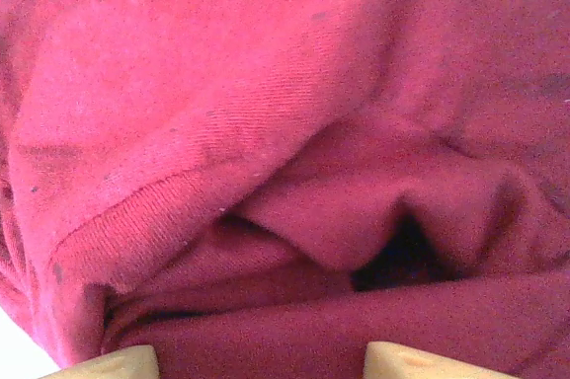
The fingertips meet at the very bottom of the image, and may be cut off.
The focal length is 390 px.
Query: Need to align with the red t-shirt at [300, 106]: what's my horizontal and vertical correction in centimeters? Answer in JSON. Positive means left and up.
Result: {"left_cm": -0.9, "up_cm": 5.7}
Query: From the fingertips, how far forward (along the gripper axis) is the red t-shirt in centimeters? Answer in JSON.
Result: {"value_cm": 2.3}
